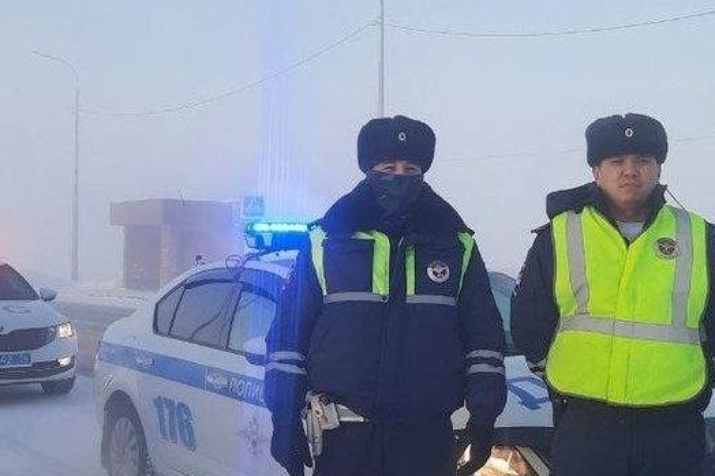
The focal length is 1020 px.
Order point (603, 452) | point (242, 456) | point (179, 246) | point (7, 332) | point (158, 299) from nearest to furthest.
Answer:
point (603, 452) → point (242, 456) → point (158, 299) → point (7, 332) → point (179, 246)

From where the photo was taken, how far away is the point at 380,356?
3.61 m

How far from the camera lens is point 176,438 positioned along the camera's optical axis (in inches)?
247

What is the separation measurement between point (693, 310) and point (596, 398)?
1.52ft

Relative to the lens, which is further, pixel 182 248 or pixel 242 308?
pixel 182 248

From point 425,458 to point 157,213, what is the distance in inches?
1704

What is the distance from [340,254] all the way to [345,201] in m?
0.20

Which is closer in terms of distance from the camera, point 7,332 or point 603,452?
point 603,452

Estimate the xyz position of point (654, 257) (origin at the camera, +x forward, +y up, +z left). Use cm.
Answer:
(349, -7, -104)

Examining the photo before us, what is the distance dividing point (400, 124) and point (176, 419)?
3.17 meters

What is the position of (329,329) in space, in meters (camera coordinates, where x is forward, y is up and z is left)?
(3.71, -0.33, 0.10)

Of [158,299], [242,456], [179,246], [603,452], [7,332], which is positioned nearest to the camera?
[603,452]

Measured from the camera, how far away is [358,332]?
364 centimetres

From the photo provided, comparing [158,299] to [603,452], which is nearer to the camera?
[603,452]

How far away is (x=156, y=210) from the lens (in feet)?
151

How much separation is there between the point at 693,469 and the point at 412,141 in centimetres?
154

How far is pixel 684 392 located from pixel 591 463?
0.40 meters

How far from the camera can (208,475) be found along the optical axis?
5.95m

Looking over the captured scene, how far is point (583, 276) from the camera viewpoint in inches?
141

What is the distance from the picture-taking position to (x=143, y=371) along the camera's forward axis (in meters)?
6.68

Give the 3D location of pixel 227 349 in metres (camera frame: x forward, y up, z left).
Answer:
(5.86, -0.63, 0.73)

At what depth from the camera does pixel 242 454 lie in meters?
5.59

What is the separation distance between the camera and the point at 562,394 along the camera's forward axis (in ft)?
11.8
